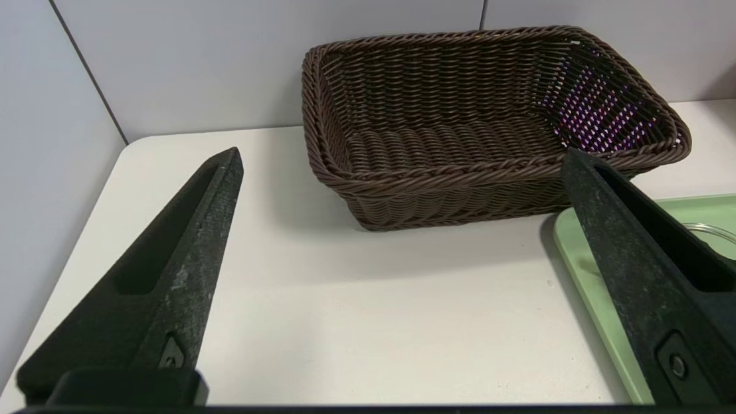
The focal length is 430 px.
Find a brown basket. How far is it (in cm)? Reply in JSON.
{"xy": [473, 175], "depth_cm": 30.0}
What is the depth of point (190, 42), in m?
0.424
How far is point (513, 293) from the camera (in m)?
0.344
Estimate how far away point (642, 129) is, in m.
0.364
